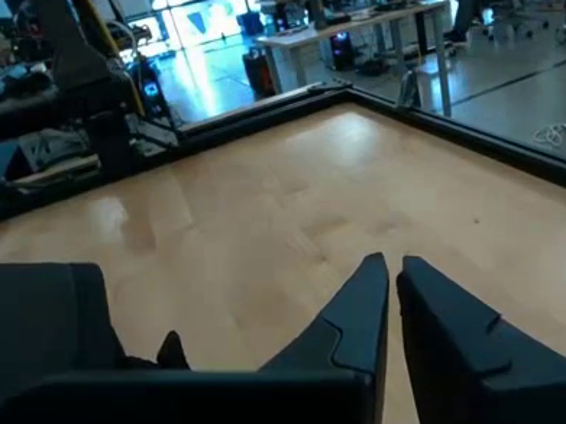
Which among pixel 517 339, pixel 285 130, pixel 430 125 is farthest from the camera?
pixel 285 130

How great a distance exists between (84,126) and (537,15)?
4.573m

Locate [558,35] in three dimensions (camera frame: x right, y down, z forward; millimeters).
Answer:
(2342, -1509, 3686)

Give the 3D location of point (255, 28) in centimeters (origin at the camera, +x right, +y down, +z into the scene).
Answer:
(-21.0, -145.5, 373.0)

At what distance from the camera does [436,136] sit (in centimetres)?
55.5

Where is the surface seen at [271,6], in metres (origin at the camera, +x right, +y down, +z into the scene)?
(-0.079, -1.501, 3.419)

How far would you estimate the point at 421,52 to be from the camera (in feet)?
11.117

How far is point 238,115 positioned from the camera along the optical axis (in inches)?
31.03

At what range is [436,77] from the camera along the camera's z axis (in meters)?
3.326

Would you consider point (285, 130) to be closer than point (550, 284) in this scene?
No

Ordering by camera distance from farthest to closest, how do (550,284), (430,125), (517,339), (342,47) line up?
(342,47), (430,125), (550,284), (517,339)

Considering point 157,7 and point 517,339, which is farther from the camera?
point 157,7

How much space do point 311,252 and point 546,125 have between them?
2544 mm

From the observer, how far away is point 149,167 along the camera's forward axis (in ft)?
2.372

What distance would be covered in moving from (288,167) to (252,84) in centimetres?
270.4

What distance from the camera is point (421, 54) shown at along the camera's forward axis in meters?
3.390

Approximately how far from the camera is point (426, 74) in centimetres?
343.0

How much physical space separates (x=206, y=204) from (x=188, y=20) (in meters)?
3.880

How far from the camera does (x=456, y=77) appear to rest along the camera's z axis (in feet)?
11.083

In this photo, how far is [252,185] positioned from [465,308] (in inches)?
19.48

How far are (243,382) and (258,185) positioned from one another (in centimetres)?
52.4

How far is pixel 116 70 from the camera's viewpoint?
0.660 m

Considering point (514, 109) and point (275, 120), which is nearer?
point (275, 120)
